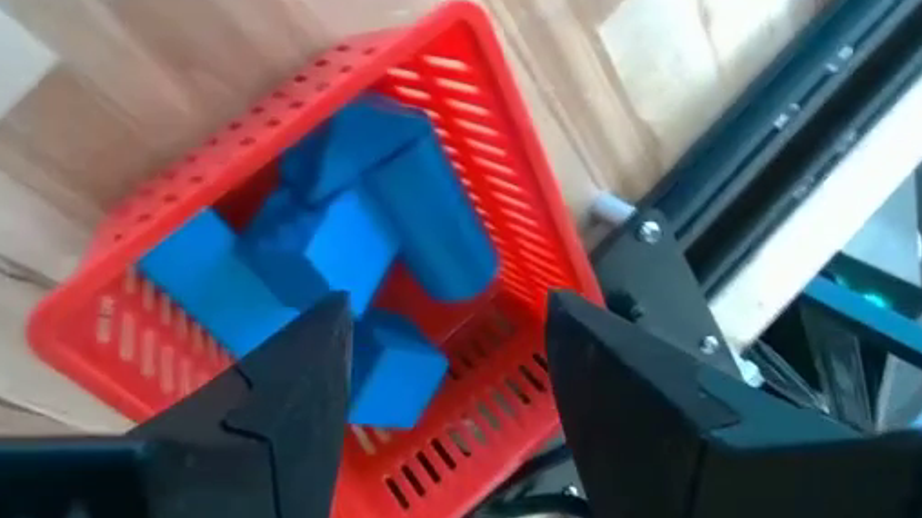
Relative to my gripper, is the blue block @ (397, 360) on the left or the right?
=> left
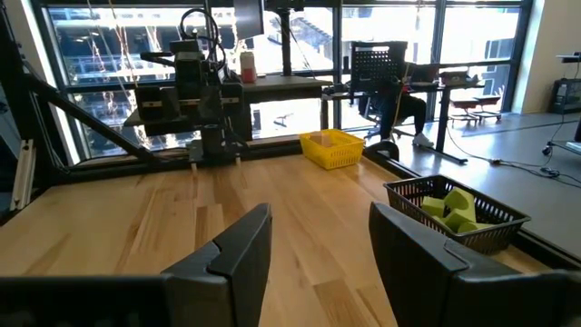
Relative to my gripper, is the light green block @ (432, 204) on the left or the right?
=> right
